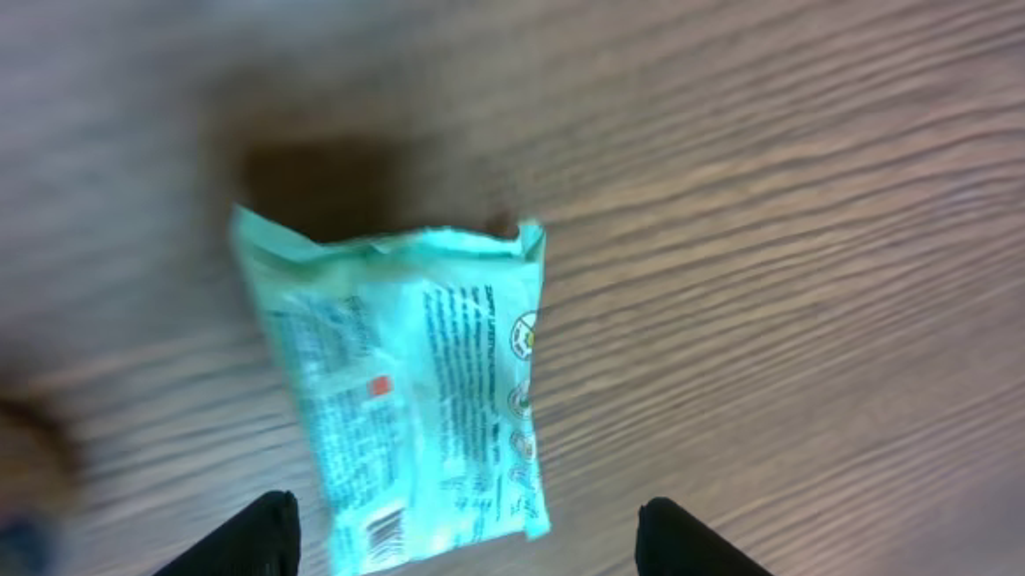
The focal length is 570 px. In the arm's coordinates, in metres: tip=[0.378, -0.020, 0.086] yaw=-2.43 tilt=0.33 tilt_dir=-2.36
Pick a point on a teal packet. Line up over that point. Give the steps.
Teal packet: at (398, 314)
Where the gripper would land: (398, 360)
Gap right in the picture ~ 0.000 m
Gap up in the picture ~ 0.013 m
Picture right, in the arm's axes = (cos(yaw), sin(yaw)) = (cos(-2.43), sin(-2.43)) = (-0.757, -0.653)
Picture up, in the arm's axes = (-sin(yaw), cos(yaw)) = (0.653, -0.757)
Move = gap right * picture right + gap up * picture up = 0.000 * (-0.757, -0.653) + 0.013 * (0.653, -0.757) = (0.008, -0.010) m
Target = tip + move = (0.378, -0.020) + (0.008, -0.010) = (0.386, -0.030) m
Length of the move = sqrt(0.008**2 + (-0.010)**2) = 0.013 m
Already lined up (within 0.02 m)? 0.013 < 0.02, so yes
